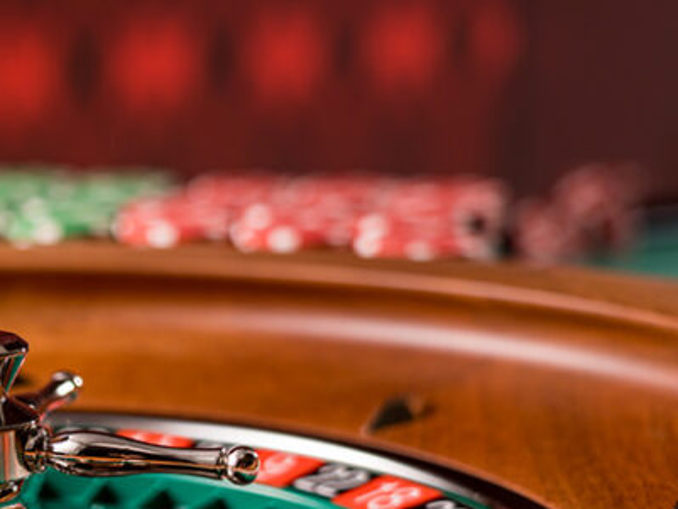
Need to know how long the silver metal arm at x=144, y=457 is before moving on. No need to be exact. Reply in plain English.
57 mm or so.
What distance separates the silver metal arm at x=144, y=457 from the camera? No need to be exact. Reply in plain English.
556 mm or so.
